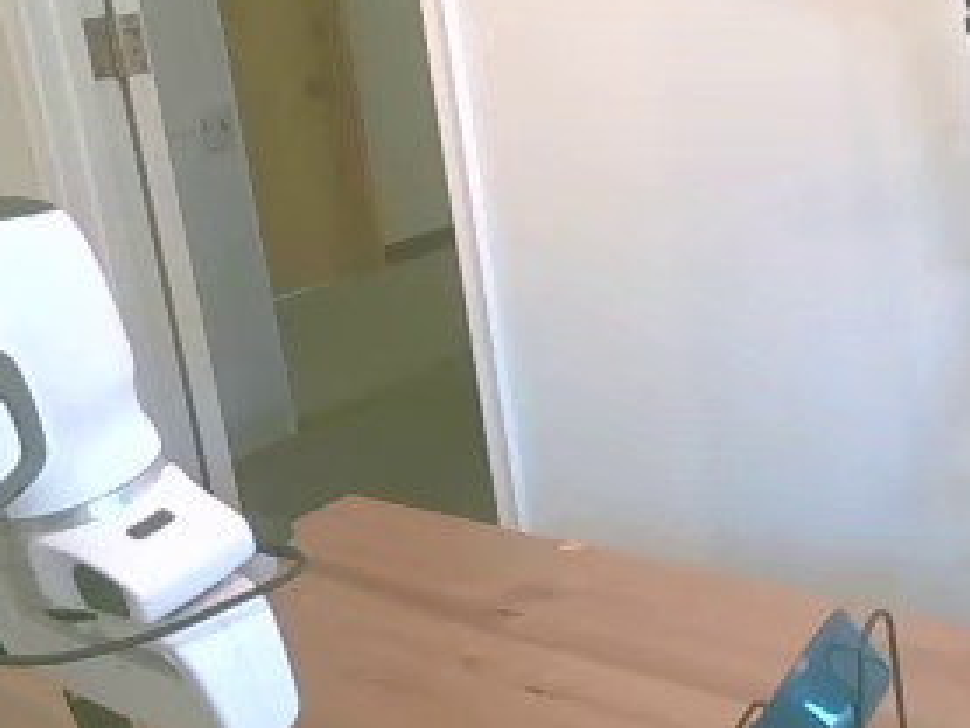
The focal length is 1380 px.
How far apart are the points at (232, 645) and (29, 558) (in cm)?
9.8
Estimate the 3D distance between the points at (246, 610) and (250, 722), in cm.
4.8
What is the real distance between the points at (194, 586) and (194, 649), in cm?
2.6
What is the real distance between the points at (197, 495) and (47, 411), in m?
0.084
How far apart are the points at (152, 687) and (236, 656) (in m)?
0.062
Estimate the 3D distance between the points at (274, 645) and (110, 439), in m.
0.116
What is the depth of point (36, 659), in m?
0.702
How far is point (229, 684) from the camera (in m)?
0.593
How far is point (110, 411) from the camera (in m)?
0.603
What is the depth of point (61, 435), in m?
0.586
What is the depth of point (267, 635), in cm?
61.0
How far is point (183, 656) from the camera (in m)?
0.585
